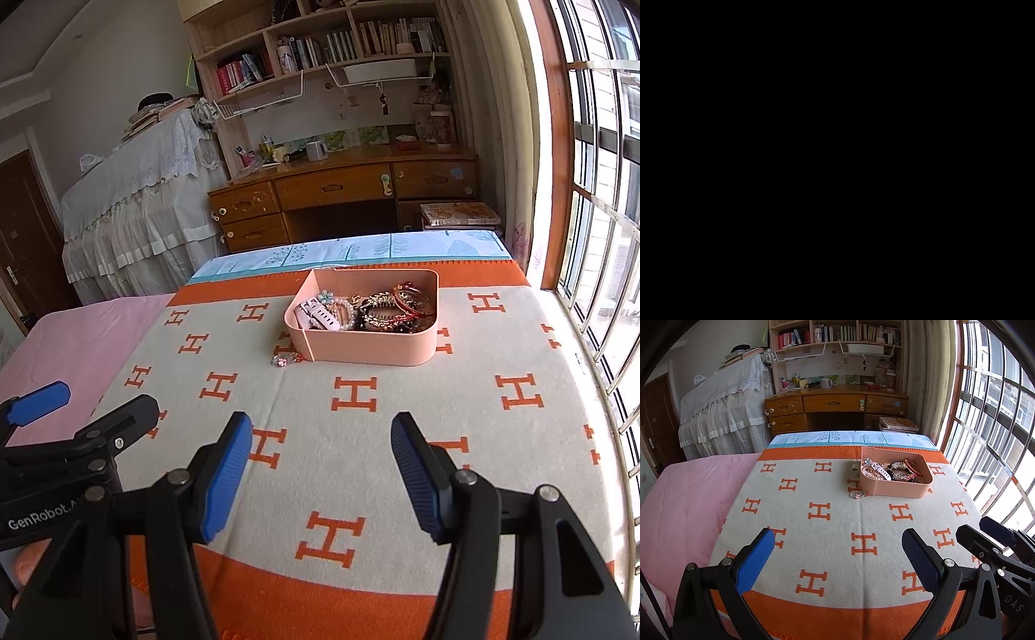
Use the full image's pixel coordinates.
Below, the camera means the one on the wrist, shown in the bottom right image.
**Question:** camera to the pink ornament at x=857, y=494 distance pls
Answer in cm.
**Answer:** 33.3

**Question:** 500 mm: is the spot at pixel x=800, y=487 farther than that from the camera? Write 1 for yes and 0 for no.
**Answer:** 0

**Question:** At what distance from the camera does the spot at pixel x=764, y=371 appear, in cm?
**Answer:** 98.4

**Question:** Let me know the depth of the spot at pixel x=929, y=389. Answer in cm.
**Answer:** 61.2

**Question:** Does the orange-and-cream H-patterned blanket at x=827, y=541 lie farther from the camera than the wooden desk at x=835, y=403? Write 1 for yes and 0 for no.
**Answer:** 0

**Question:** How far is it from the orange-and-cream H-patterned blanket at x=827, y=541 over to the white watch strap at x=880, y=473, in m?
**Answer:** 0.177

